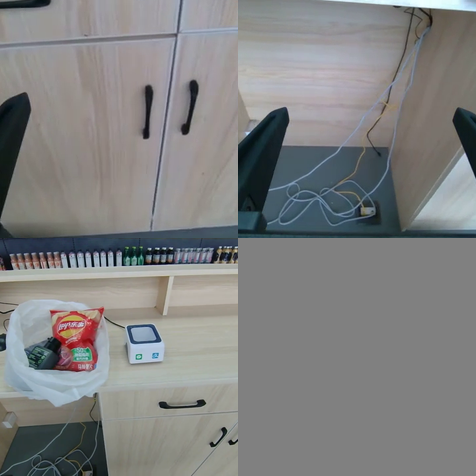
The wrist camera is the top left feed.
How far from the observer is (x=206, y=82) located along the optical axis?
1.539 ft

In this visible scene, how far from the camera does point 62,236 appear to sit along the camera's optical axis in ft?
3.38

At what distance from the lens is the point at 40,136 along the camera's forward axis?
0.55m

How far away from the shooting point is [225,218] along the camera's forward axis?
0.98 meters

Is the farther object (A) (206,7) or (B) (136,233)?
(B) (136,233)

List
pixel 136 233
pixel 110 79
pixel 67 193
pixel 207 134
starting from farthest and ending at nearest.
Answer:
pixel 136 233 → pixel 67 193 → pixel 207 134 → pixel 110 79

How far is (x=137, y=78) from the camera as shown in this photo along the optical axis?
17.57 inches

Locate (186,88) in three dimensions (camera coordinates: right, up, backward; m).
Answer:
(0.111, 0.050, -0.475)

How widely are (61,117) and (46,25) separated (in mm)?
184

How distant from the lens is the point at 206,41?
15.98 inches

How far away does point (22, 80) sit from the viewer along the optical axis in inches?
17.07

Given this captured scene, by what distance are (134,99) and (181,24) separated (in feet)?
0.49

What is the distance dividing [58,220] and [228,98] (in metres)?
0.65

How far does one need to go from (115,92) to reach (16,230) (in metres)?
0.73

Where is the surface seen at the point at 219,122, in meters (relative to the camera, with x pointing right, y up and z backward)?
(0.195, -0.008, -0.555)

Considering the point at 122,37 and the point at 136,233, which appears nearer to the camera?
the point at 122,37

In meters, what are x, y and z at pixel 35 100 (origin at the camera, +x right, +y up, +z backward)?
(-0.136, 0.030, -0.468)

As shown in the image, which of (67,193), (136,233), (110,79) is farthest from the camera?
(136,233)

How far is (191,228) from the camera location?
102.1 cm

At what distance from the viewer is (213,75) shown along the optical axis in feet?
1.50

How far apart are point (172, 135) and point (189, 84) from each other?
142mm

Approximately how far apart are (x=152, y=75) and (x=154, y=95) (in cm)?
4.6
